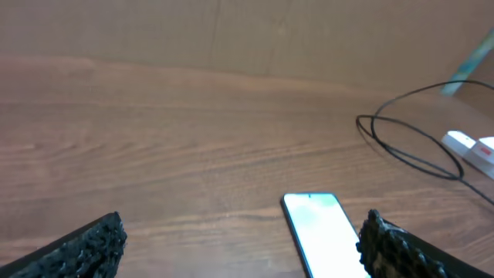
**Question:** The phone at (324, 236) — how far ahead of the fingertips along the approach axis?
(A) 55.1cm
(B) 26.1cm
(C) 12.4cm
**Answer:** (C)

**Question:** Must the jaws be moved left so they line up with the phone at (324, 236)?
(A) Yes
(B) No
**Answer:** (B)

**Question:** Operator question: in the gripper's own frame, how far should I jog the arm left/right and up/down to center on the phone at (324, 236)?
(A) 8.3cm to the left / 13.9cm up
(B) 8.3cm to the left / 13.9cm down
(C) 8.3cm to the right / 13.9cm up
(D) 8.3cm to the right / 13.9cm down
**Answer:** (D)

